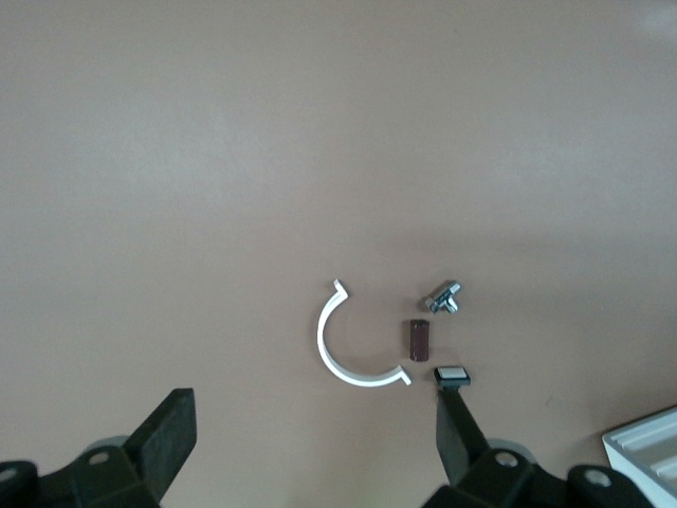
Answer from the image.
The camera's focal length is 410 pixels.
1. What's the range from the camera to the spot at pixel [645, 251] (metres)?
Maybe 0.647 m.
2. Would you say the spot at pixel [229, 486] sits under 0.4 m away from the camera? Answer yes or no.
No
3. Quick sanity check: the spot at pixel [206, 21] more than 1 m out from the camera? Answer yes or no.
No
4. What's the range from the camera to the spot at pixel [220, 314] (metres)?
Maybe 0.637 m.
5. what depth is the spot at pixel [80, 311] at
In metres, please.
About 0.629 m.
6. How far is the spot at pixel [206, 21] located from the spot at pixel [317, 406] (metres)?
approx 0.602 m
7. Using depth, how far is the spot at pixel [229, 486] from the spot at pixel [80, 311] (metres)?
That's roughly 0.372 m.
